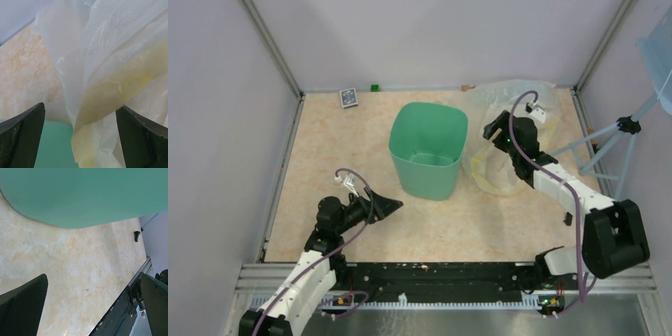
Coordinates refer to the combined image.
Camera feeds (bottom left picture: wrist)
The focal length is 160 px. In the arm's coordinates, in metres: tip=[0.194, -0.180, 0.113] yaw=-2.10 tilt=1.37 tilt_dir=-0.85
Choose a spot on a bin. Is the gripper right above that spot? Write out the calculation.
Bin: at (119, 193)
Going straight down, the gripper lands at: (25, 286)
Error right in the image ≈ 0.001 m
Error up in the image ≈ 0.082 m
Image right, in the arm's axes = (cos(yaw), sin(yaw)) = (cos(-2.10), sin(-2.10)) = (-0.505, -0.863)
Image up, in the arm's axes = (-sin(yaw), cos(yaw)) = (0.863, -0.505)
Move = error right × image right + error up × image up = 0.001 × (-0.505, -0.863) + 0.082 × (0.863, -0.505) = (0.070, -0.042) m
Target = tip + move = (0.194, -0.180) + (0.070, -0.042) = (0.264, -0.222) m
Distance to move = √(0.070² + (-0.042)²) = 0.082 m
Lined up (within 0.02 m)? 0.082 ≥ 0.02, so no
